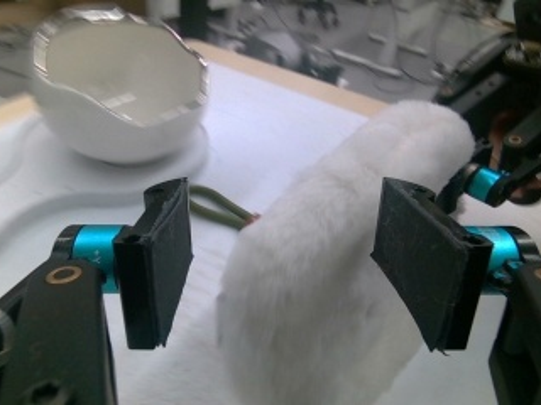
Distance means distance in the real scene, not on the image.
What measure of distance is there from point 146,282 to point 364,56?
3.21 m

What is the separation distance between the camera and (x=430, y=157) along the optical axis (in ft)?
0.49

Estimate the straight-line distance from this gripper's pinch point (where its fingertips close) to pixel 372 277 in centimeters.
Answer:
4.6

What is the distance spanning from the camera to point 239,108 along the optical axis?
1.472 ft

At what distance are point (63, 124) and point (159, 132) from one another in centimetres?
6.9

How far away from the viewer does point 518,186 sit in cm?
17.3

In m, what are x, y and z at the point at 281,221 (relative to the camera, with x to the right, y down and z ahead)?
(0.004, 0.007, 0.138)

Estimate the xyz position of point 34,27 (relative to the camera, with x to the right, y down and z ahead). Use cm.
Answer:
(-151.8, -112.6, 226.5)

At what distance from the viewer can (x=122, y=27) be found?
30.1 centimetres

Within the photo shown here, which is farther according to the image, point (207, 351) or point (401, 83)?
point (401, 83)

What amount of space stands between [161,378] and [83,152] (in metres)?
0.18

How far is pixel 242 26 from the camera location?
2.83 metres

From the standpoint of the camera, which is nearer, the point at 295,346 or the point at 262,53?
the point at 295,346

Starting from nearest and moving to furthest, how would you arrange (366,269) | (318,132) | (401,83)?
(366,269) < (318,132) < (401,83)

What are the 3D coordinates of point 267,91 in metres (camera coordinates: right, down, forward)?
(-0.004, -0.151, 0.499)

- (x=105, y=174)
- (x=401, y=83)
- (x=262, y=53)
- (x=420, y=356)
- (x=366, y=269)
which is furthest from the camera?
(x=401, y=83)

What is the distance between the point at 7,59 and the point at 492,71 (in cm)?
242.3

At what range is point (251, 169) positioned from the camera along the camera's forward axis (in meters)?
0.36

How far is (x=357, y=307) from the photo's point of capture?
0.471ft

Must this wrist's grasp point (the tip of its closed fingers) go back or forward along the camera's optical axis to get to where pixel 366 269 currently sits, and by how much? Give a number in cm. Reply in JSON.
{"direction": "forward", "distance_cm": 1.9}

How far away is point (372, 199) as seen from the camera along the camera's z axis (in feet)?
0.43

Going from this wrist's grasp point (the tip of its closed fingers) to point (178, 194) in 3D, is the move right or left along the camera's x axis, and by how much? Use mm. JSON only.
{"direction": "left", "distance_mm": 28}

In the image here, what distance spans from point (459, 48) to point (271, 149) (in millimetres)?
3602

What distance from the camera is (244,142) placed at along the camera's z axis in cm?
39.1

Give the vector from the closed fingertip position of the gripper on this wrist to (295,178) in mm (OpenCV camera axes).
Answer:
(19, -31, 244)

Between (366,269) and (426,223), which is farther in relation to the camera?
(366,269)
